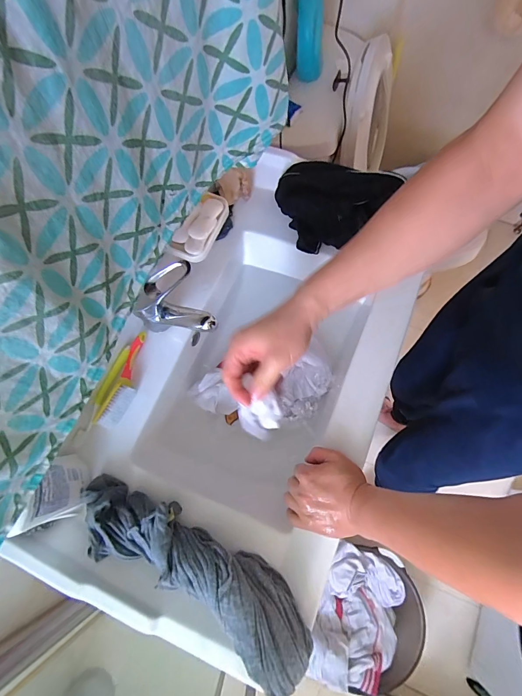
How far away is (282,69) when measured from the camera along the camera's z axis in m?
0.323

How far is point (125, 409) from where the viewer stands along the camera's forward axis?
55.2 cm

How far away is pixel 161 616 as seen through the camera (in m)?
0.453

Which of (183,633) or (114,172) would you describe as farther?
(183,633)

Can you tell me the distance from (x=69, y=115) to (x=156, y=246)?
0.467 feet

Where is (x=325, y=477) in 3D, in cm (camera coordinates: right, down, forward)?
(9.0, 18.0, 47.0)

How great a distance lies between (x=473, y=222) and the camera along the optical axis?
1.165ft

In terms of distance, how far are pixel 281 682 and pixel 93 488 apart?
0.343 m

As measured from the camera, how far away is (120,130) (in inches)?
9.44

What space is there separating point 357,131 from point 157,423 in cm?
85.5

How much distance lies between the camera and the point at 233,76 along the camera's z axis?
11.81 inches

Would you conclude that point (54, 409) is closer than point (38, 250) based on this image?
No

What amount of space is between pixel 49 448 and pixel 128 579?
302 millimetres

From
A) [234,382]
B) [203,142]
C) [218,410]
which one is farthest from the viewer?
[218,410]

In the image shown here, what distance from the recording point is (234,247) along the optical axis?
685 mm

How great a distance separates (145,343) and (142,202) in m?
0.339

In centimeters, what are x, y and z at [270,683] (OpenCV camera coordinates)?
(1.1, 38.1, 38.3)

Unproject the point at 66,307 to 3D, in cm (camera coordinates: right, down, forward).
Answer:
(-14.6, -3.0, 25.3)

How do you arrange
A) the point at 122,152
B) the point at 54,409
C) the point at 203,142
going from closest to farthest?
the point at 122,152
the point at 54,409
the point at 203,142

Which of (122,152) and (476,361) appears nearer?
(122,152)

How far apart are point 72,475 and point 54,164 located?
436 mm

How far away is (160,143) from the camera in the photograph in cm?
28.1

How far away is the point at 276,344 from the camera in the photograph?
36.9 centimetres
